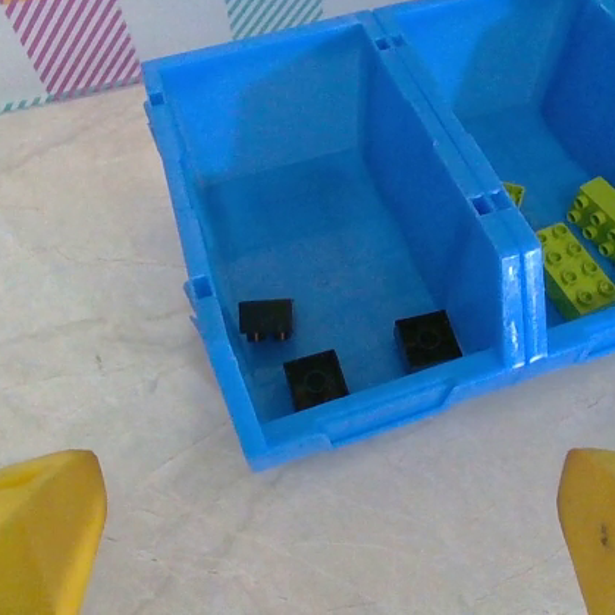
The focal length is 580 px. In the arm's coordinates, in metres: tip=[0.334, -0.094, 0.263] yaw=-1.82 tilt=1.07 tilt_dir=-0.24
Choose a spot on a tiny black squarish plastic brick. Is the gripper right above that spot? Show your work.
Tiny black squarish plastic brick: pixel (314, 376)
Going straight down, the gripper lands at: (336, 610)
Gap right in the picture ≈ -0.011 m
Gap up in the picture ≈ 0.116 m
Picture right, in the arm's axes = (cos(yaw), sin(yaw)) = (cos(-1.82), sin(-1.82)) = (-0.247, -0.969)
Picture up, in the arm's axes = (-sin(yaw), cos(yaw)) = (0.969, -0.247)
Move = gap right * picture right + gap up * picture up = -0.011 * (-0.247, -0.969) + 0.116 * (0.969, -0.247) = (0.115, -0.018) m
Target = tip + move = (0.334, -0.094) + (0.115, -0.018) = (0.449, -0.112) m
Length of the move = sqrt(0.115^2 + (-0.018)^2) = 0.116 m
Lined up (within 0.02 m)? 0.116 >= 0.02, so no
